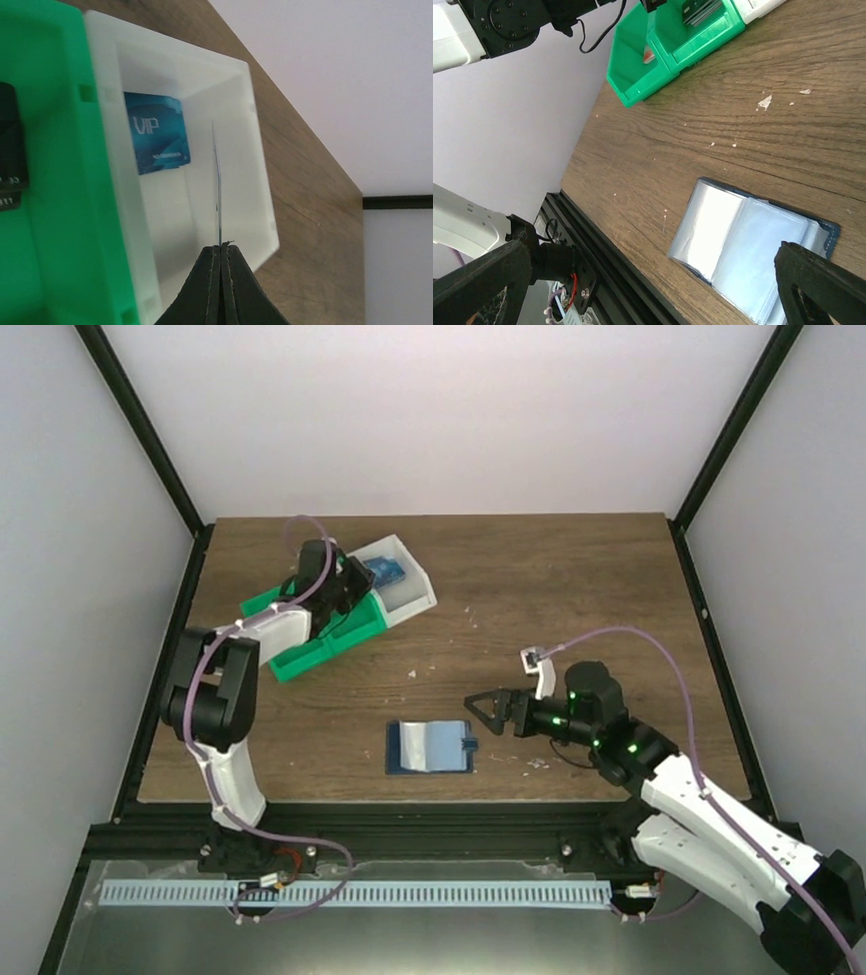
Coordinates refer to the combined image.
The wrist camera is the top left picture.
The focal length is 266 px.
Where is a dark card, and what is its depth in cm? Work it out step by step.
Pixel: (10, 146)
Edge pixels: (14, 89), (14, 190)
Apparent size = 190 - 89 = 101 px
Actual size ≈ 5.1 cm
Distance = focal length × actual size / apparent size = 266 × 5.1 / 101 = 13.4 cm
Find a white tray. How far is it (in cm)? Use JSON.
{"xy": [261, 177], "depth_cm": 19.6}
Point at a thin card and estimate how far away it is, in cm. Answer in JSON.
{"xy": [217, 183], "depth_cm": 21.8}
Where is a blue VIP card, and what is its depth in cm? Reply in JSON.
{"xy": [157, 133], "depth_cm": 20.0}
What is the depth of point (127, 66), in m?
0.143
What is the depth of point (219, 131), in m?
0.211
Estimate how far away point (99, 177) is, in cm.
10.2
